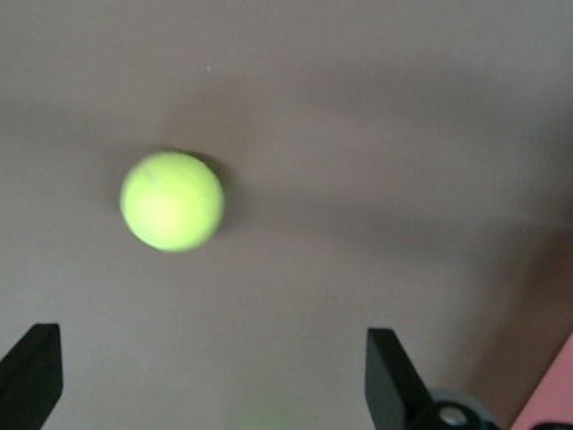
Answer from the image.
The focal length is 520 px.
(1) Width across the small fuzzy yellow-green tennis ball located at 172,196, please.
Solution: 0.067 meters
